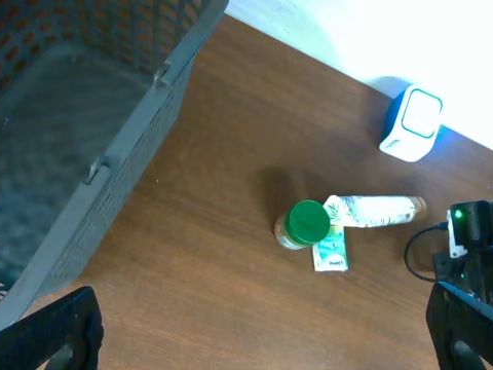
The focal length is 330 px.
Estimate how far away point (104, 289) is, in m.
0.478
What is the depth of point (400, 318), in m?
0.581
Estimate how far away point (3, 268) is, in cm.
44.4
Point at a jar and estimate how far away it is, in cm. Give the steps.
Location: (302, 224)
Edge pixels: (290, 209), (314, 244)
Size in the image = √((314 - 290)² + (244 - 209)²) = 42 px
True size ≈ 6.3 cm
Distance = focal length × true size / size in the image = 330 × 6.3 / 42 = 49.5 cm
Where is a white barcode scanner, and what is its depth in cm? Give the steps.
Location: (412, 123)
Edge pixels: (398, 158), (425, 91)
Size in the image = √((425 - 398)² + (158 - 91)²) = 72 px
True size ≈ 13.7 cm
Distance = focal length × true size / size in the image = 330 × 13.7 / 72 = 62.8 cm
